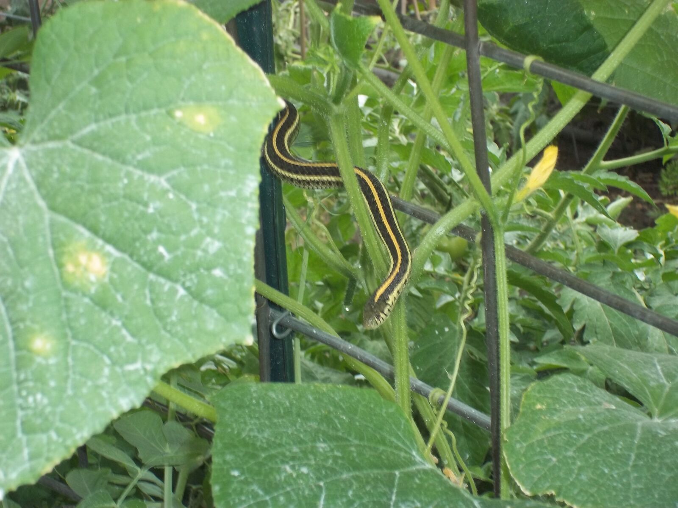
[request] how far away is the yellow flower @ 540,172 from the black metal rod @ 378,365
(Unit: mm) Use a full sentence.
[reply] Taking depth into account, the black metal rod @ 378,365 and the yellow flower @ 540,172 are 187mm apart.
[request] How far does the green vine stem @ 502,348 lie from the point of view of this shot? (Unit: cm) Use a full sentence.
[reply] In this image, the depth of the green vine stem @ 502,348 is roughly 63.5cm.
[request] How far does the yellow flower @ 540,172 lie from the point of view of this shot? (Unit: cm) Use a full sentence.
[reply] The estimated depth of the yellow flower @ 540,172 from the camera is 66.8cm.
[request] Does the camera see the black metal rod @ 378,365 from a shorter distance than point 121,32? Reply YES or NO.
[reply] NO.
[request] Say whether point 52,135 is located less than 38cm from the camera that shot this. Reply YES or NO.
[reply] NO.
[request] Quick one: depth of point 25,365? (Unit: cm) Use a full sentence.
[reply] The distance between the lens and point 25,365 is 49.6cm.
